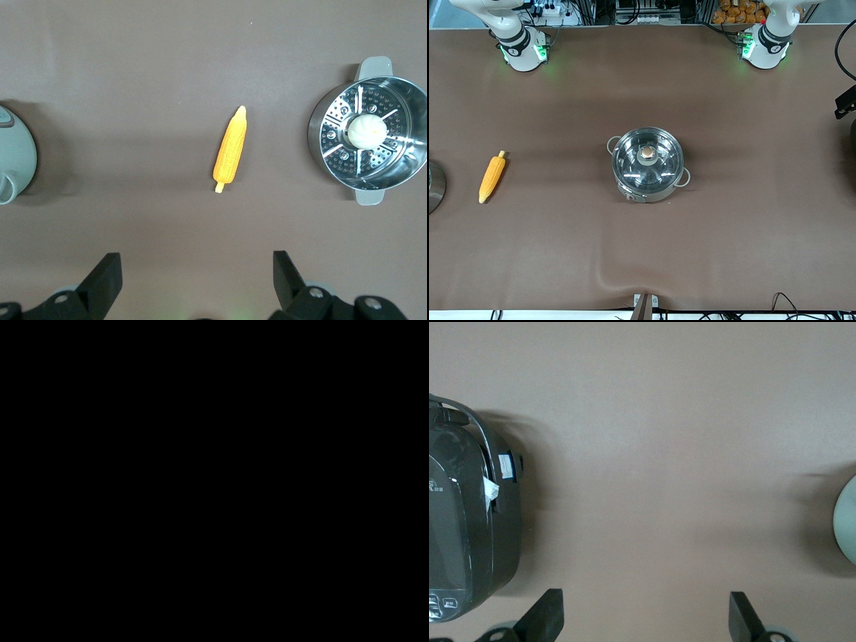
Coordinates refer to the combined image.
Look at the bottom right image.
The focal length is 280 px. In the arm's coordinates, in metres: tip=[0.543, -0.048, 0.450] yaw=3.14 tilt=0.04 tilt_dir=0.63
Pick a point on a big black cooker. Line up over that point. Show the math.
Big black cooker: at (465, 518)
Where the gripper would land: (667, 505)
Error right in the picture ≈ -0.320 m
Error up in the picture ≈ 0.008 m (measured in the arm's xy plane; from this camera angle, the point appears below the landing spot)
Picture right, in the arm's axes = (cos(yaw), sin(yaw)) = (cos(3.14), sin(3.14)) = (-1.000, 0.002)
Picture up, in the arm's axes = (-sin(yaw), cos(yaw)) = (-0.002, -1.000)
Move = error right × picture right + error up × picture up = -0.320 × (-1.000, 0.002) + 0.008 × (-0.002, -1.000) = (0.320, -0.009) m
New position = tip + move = (0.543, -0.048) + (0.320, -0.009) = (0.863, -0.057) m
Distance to move = √(0.320² + (-0.009)²) = 0.320 m
Already lined up (within 0.02 m)? 0.320 ≥ 0.02, so no
